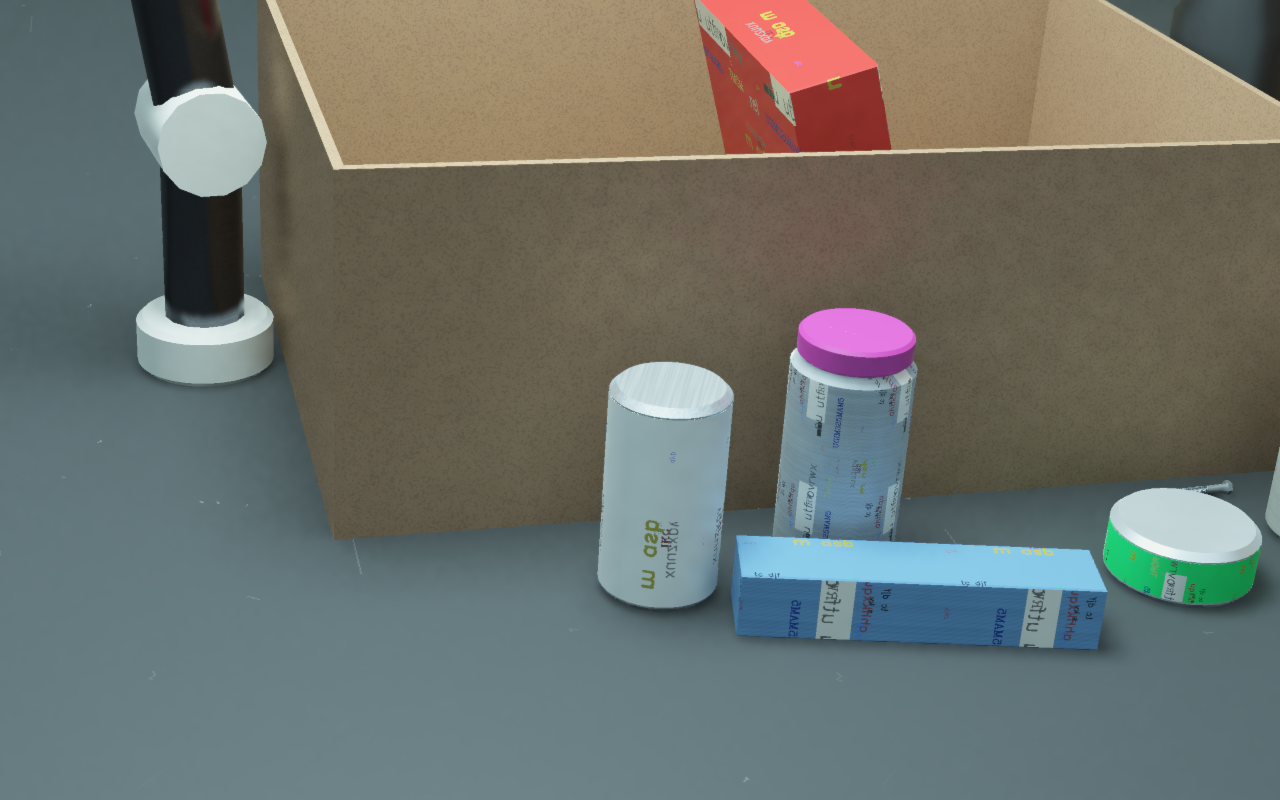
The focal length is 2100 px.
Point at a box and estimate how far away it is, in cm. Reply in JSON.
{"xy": [916, 593], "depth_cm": 110.9}
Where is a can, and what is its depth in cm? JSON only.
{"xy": [664, 485], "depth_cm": 109.8}
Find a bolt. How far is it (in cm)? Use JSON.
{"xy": [1222, 487], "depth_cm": 130.2}
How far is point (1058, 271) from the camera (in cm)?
123.3
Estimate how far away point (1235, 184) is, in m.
1.24
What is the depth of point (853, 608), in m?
1.11
